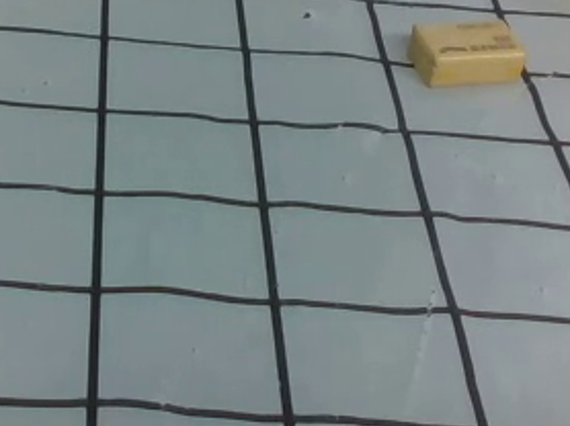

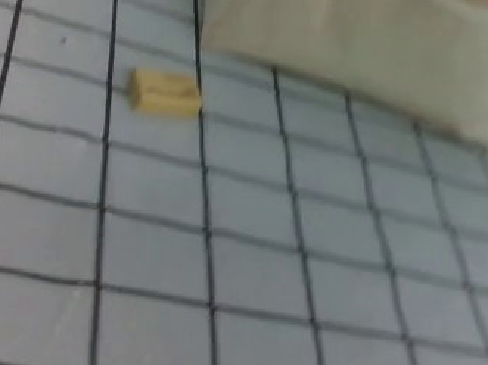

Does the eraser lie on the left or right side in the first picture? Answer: right
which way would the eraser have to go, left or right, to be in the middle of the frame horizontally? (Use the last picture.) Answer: right
